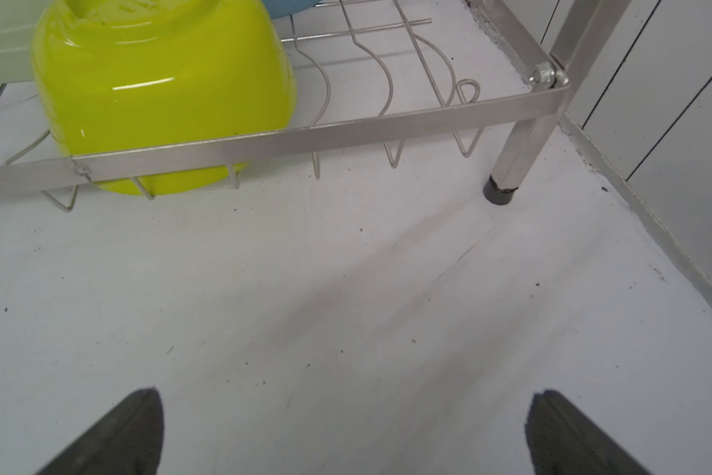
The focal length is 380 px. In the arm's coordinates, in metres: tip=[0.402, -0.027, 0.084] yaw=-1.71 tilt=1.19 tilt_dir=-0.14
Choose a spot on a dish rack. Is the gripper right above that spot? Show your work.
Dish rack: at (318, 137)
Spot straight below the gripper: (351, 460)
Error right in the image ≈ -0.013 m
Error up in the image ≈ 0.082 m
Image right, in the arm's axes = (cos(yaw), sin(yaw)) = (cos(-1.71), sin(-1.71)) = (-0.139, -0.990)
Image up, in the arm's axes = (-sin(yaw), cos(yaw)) = (0.990, -0.139)
Move = error right · image right + error up · image up = -0.013 · (-0.139, -0.990) + 0.082 · (0.990, -0.139) = (0.083, 0.001) m
New position = tip + move = (0.402, -0.027) + (0.083, 0.001) = (0.485, -0.026) m
Distance to move = √(0.083² + 0.001²) = 0.083 m
Lined up (within 0.02 m)? 0.083 ≥ 0.02, so no
